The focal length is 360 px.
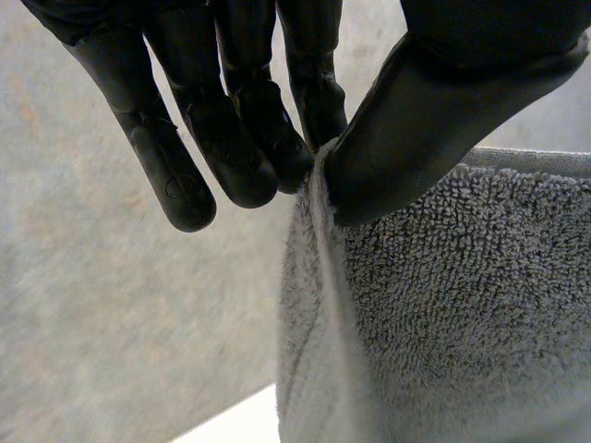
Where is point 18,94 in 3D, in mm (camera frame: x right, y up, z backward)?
(-440, 206, -569)

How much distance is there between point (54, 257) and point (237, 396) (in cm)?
39.2

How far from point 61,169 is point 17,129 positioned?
3.36 inches

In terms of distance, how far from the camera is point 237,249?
26.69 inches

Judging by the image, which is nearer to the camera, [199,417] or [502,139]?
[199,417]

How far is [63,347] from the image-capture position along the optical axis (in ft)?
1.877

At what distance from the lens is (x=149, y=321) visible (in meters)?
0.617

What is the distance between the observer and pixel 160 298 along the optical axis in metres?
0.626

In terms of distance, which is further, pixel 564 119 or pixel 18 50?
pixel 564 119

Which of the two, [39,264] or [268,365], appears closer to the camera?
[39,264]

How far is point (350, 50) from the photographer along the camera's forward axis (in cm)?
79.2

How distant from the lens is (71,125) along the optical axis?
593 mm

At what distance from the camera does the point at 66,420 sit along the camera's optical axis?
566 millimetres

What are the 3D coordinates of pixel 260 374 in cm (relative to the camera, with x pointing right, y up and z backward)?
(-6.7, -28.0, -67.6)

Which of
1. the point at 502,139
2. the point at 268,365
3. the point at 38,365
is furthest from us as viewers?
the point at 502,139

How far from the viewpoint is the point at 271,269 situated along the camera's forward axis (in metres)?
0.699

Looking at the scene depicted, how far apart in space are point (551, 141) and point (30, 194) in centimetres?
122.9

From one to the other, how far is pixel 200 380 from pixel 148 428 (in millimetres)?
110

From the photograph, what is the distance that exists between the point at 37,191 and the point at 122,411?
0.383m

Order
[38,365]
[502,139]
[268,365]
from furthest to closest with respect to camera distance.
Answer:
1. [502,139]
2. [268,365]
3. [38,365]

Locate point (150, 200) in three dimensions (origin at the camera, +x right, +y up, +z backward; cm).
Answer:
(-25.5, 4.2, -63.0)

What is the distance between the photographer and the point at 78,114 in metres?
0.597

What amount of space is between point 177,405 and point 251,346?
158mm
